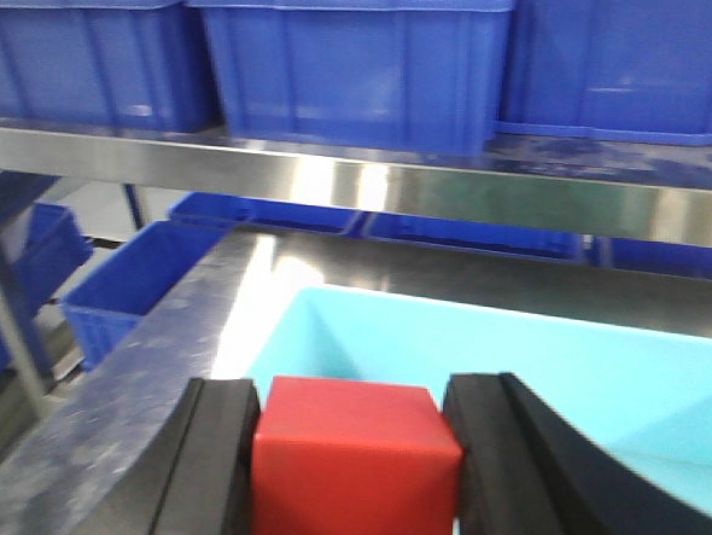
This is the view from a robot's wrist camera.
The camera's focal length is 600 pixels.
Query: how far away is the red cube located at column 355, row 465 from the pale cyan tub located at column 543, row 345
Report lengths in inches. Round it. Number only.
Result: 13
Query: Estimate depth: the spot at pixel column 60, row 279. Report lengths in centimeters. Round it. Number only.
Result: 158
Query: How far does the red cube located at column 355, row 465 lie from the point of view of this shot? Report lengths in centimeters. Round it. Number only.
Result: 10
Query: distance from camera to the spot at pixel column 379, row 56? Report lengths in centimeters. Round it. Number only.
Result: 64
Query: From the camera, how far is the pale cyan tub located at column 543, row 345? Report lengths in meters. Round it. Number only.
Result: 0.40
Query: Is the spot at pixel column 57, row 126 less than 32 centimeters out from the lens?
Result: No
